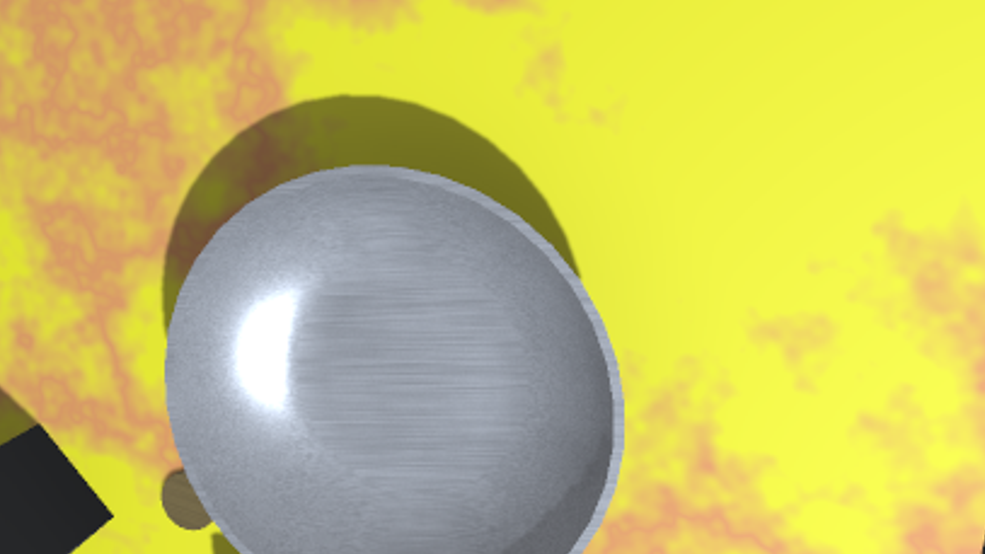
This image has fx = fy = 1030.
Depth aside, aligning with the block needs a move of 15.0 centimetres left and 14.5 centimetres down.
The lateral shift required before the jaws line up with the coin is 10.2 centimetres left.
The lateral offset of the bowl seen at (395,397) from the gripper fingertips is 2.7 centimetres left.
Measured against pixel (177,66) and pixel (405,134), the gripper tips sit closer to pixel (405,134).
